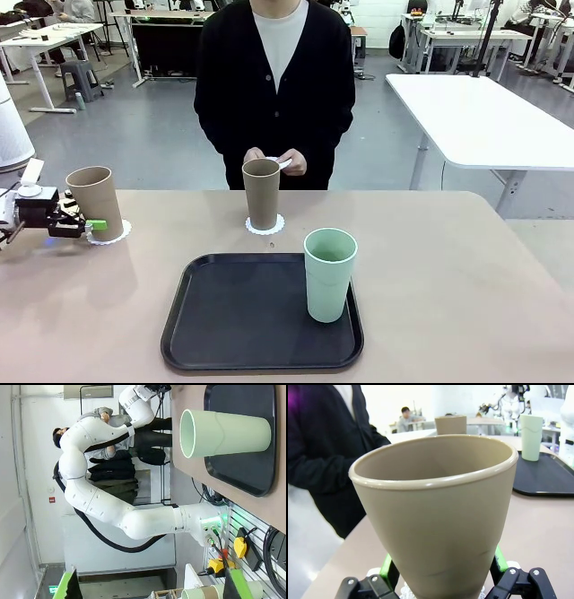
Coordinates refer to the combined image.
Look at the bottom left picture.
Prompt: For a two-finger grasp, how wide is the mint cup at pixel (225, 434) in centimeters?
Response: Probably around 7.4 centimetres.

